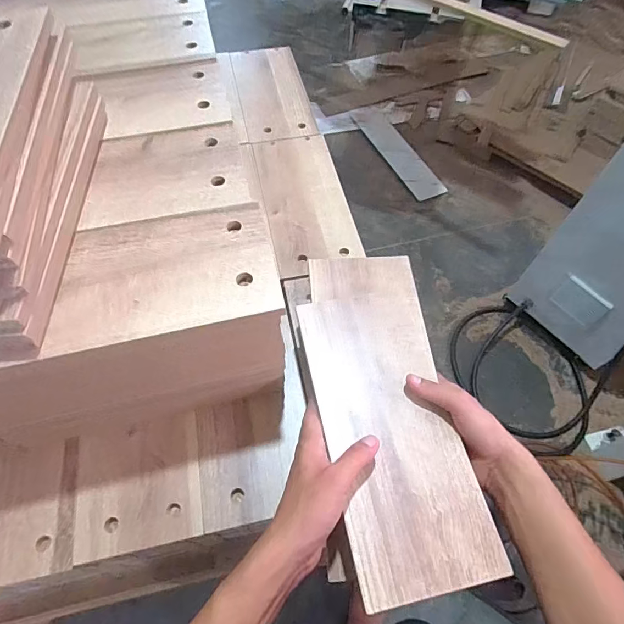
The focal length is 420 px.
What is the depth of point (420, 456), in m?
0.432
